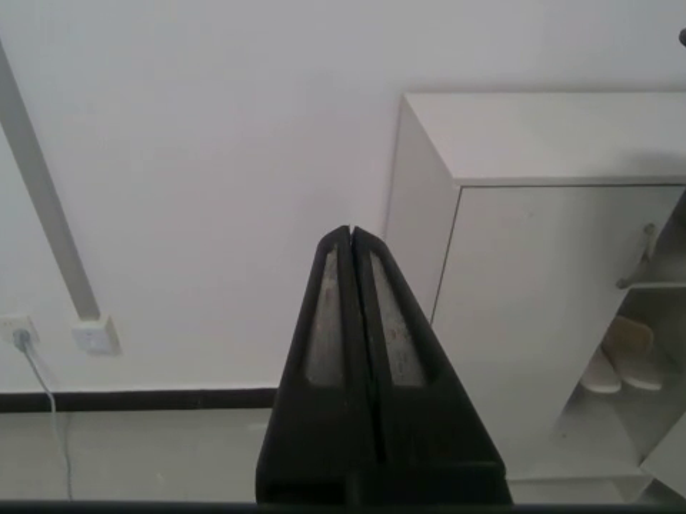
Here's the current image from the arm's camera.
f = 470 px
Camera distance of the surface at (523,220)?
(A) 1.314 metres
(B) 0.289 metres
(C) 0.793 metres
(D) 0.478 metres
(D) 0.478 metres
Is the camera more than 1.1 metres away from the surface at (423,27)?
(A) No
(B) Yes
(A) No
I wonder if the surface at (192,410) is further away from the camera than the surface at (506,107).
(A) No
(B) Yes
(B) Yes
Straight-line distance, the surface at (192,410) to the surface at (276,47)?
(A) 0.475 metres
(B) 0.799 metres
(B) 0.799 metres
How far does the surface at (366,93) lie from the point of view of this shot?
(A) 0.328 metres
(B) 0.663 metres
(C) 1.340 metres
(B) 0.663 metres
